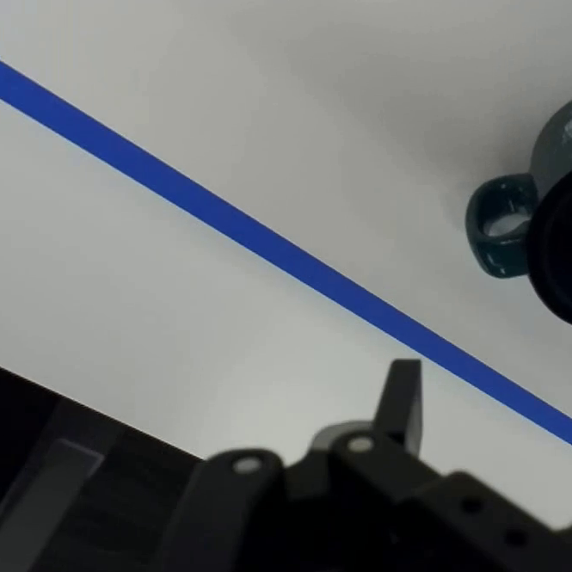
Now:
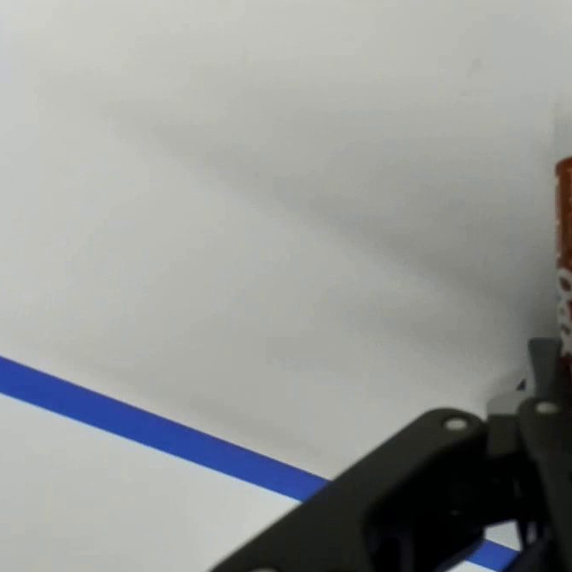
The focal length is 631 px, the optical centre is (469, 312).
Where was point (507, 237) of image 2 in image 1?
[491, 47]
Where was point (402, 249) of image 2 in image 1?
[399, 42]
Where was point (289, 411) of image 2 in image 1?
[287, 186]
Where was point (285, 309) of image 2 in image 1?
[292, 85]
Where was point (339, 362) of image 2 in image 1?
[334, 145]
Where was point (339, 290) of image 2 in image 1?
[341, 74]
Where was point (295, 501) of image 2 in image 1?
[284, 273]
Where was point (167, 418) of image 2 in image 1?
[183, 174]
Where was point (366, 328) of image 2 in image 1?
[361, 115]
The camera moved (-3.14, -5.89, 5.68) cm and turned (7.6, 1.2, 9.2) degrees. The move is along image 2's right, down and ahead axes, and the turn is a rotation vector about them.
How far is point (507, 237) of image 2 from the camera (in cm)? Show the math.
Same point in image 1: (491, 47)
Lens distortion: small
With the camera's turn undone = (491, 47) rotated by (-7.6, -1.2, -9.2) degrees = (443, 141)
Disparity in y = 141 - 237 = -96 px
Pixels from centre = 141 - 312 = -171 px
Depth = (focal length * move down - pixels from centre * move ahead) / disparity = (631 * (-5.89) - (-171) * 5.68) / (-96) = (-3716.59 - (-971.28)) / (-96) = -2745.31 / (-96) = 28.6 cm
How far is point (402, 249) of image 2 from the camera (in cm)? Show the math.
Same point in image 1: (399, 42)
Lens distortion: small
With the camera's turn undone = (399, 42) rotated by (-7.6, -1.2, -9.2) degrees = (355, 150)
Disparity in y = 150 - 249 = -99 px
Pixels from centre = 150 - 312 = -162 px
Depth = (focal length * move down - pixels from centre * move ahead) / disparity = (631 * (-5.89) - (-162) * 5.68) / (-99) = (-3716.59 - (-920.16)) / (-99) = -2796.43 / (-99) = 28.2 cm
